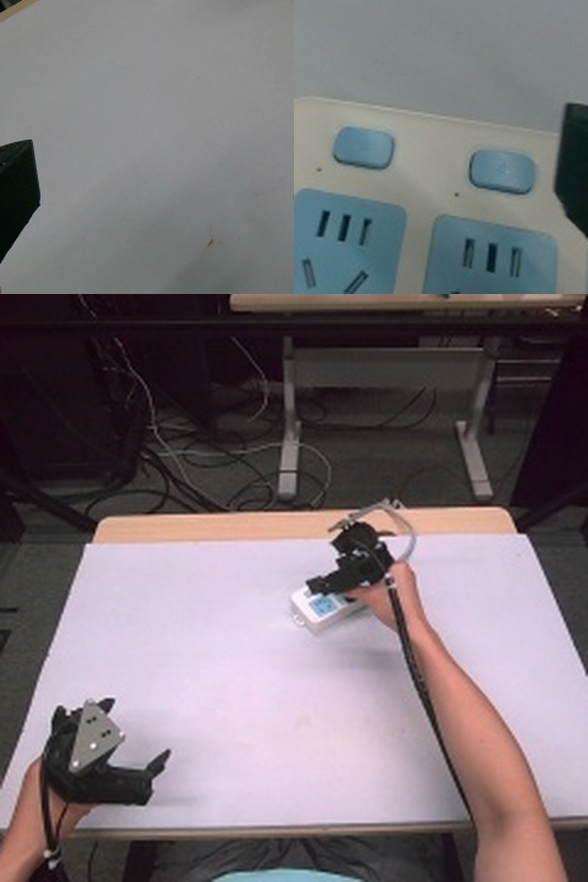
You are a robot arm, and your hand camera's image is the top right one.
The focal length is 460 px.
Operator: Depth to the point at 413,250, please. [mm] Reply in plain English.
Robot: Relative to the camera, the point at 413,250 sits at a depth of 132mm.
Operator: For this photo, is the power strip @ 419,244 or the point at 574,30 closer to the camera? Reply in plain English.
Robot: Of the point at 574,30 and the power strip @ 419,244, the one nearer the lens is the power strip @ 419,244.
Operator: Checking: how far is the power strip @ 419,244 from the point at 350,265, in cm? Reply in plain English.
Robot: In the real scene, the power strip @ 419,244 and the point at 350,265 are separated by 2.1cm, point to point.
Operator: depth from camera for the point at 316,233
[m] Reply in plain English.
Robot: The depth of the point at 316,233 is 0.133m.
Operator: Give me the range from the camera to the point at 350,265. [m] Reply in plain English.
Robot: The point at 350,265 sits 0.130m from the camera.
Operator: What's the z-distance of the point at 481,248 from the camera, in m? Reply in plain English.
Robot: The point at 481,248 appears at a camera distance of 0.133m.
